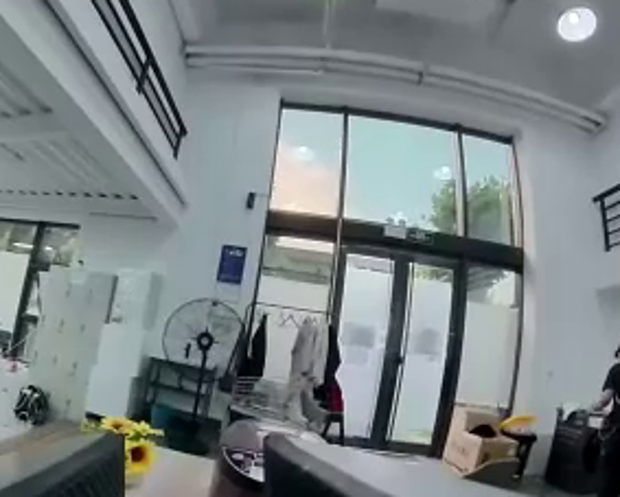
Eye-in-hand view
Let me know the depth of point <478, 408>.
Roughly 13.0 feet from the viewpoint.
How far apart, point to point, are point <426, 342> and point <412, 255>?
3.6 feet or so.
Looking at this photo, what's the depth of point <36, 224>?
I'd estimate 12.5 feet.
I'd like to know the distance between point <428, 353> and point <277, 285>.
approx 6.8 feet
